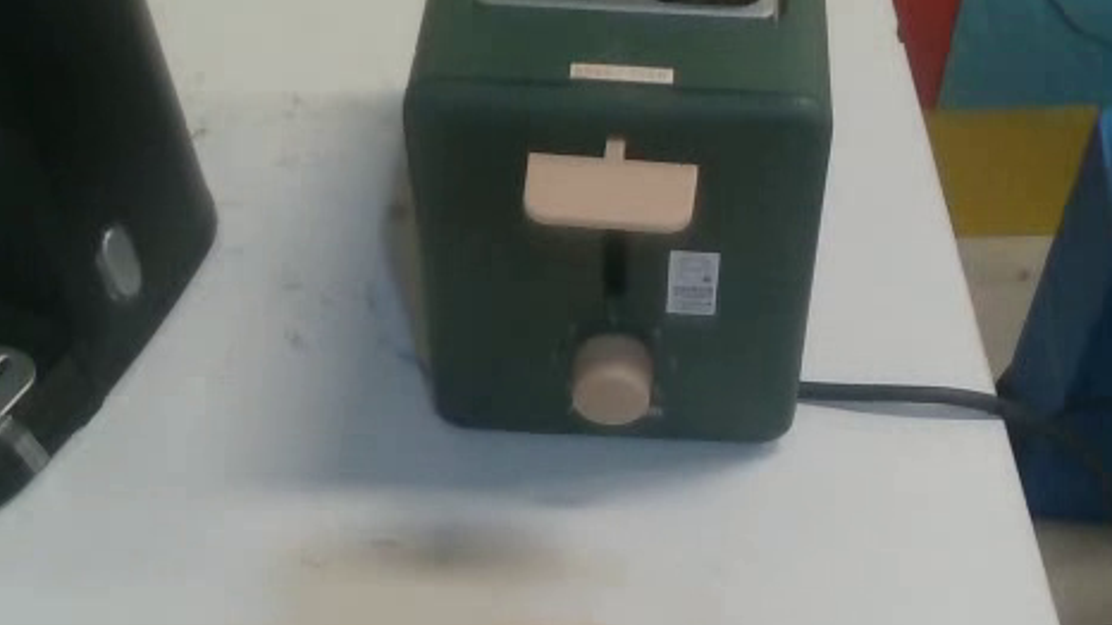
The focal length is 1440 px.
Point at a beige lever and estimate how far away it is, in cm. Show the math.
Position in the image: (619, 194)
Edges: (528, 178), (695, 190)
Size in pixels = √((695 - 528)² + (190 - 178)²) = 167 px
Real size ≈ 4.8 cm
Distance = focal length × real size / size in pixels = 1440 × 4.8 / 167 = 41.4 cm
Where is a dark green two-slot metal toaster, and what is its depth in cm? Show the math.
Position in the image: (619, 94)
Edges: (414, 189), (822, 189)
Size in pixels = 822 - 414 = 408 px
Real size ≈ 12.5 cm
Distance = focal length × real size / size in pixels = 1440 × 12.5 / 408 = 44.1 cm
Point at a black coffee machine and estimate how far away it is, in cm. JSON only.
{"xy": [29, 211], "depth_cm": 49.3}
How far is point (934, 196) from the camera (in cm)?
63.0
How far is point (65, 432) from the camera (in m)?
0.533
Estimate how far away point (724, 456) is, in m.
0.535
